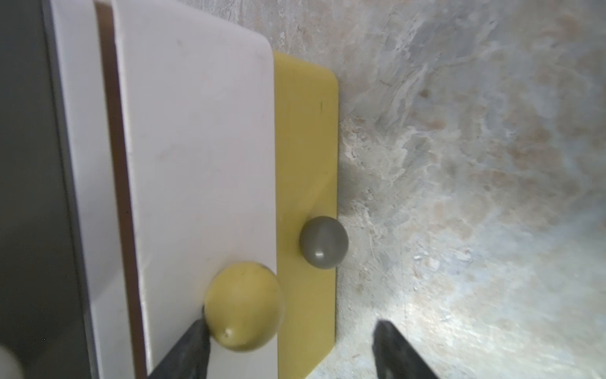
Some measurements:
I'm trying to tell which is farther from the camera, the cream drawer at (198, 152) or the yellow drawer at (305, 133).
Of the cream drawer at (198, 152) and the yellow drawer at (305, 133), the one farther from the camera is the yellow drawer.

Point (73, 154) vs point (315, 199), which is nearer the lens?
Of point (73, 154) and point (315, 199), nearest the camera position is point (73, 154).

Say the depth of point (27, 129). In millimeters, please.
From the viewpoint of this photo, point (27, 129) is 64 millimeters away.

